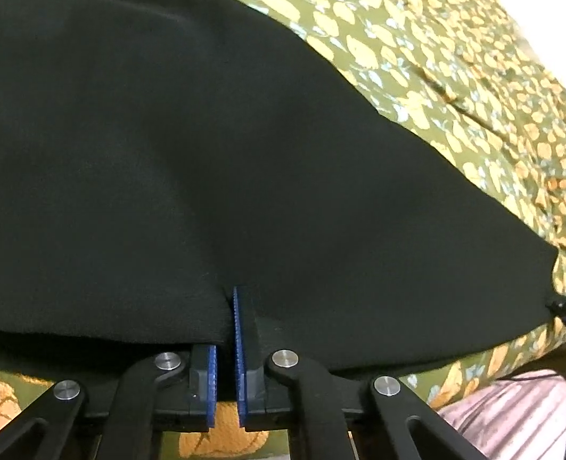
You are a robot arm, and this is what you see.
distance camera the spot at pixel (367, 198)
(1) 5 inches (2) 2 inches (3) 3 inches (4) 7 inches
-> 4
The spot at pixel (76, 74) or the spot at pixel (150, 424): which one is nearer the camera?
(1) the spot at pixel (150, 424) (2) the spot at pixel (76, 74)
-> 1
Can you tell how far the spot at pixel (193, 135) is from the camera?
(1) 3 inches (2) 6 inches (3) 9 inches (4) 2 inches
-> 2
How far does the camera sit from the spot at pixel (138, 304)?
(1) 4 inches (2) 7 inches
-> 1
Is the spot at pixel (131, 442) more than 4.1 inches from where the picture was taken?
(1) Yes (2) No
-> 2
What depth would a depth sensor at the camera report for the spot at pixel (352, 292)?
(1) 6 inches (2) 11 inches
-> 1
